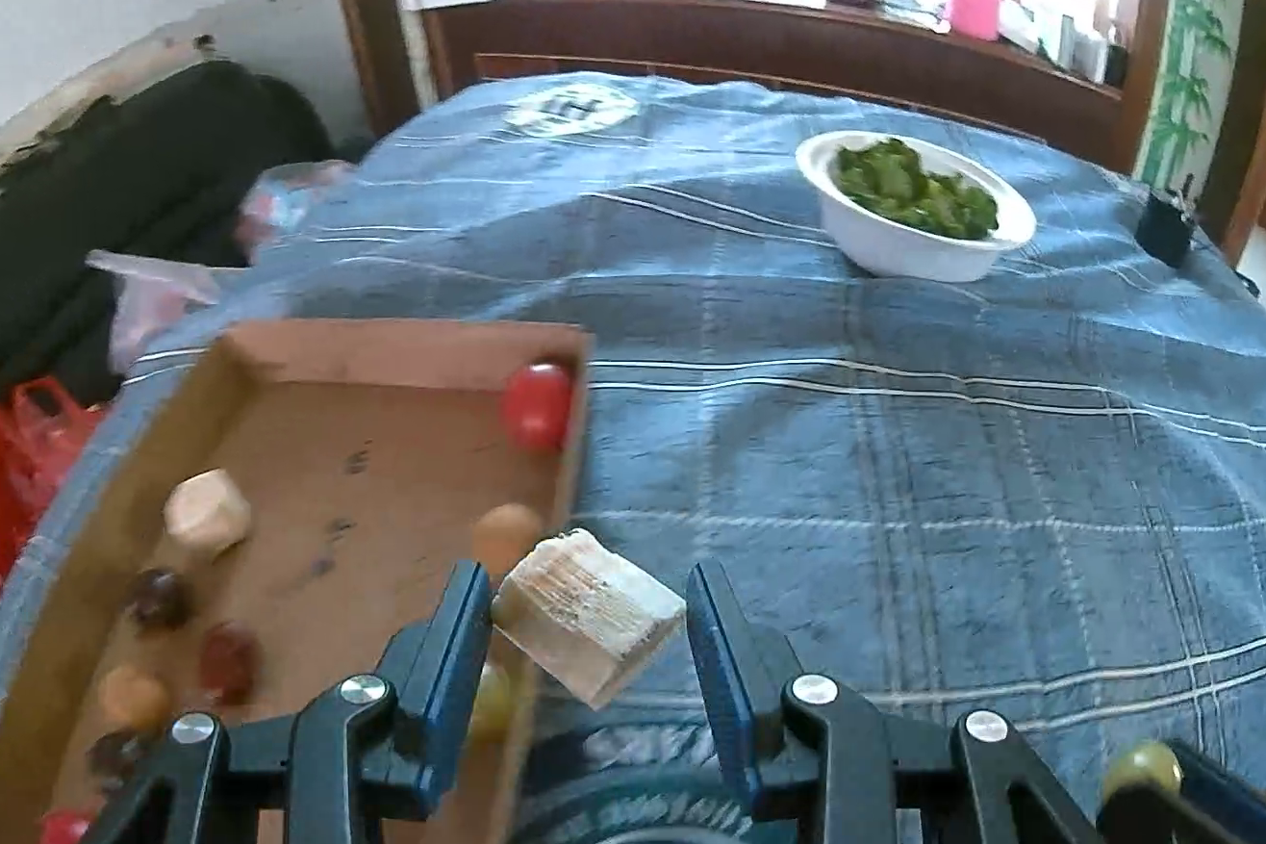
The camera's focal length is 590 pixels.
Question: Which way sideways should the cardboard box seen at (x=385, y=351) move so that it sits halfway across the photo horizontally? Return JSON.
Answer: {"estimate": "right"}

Question: Is the measured width of the red tomato seen at (x=537, y=404) below 2 in? Return JSON.
Answer: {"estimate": true}

